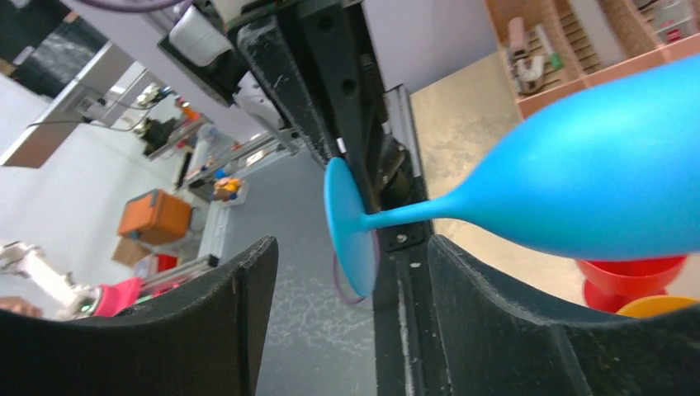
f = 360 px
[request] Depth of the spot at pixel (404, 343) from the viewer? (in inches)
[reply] Depth: 19.3in.
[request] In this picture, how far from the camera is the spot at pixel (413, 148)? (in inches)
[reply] I'd say 26.4in.
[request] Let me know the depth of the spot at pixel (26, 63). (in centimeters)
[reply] The depth is 228.9cm.
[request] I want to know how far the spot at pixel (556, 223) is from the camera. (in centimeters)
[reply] 14.4cm from the camera.
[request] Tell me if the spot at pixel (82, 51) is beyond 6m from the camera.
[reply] no
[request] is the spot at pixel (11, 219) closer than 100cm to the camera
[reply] no
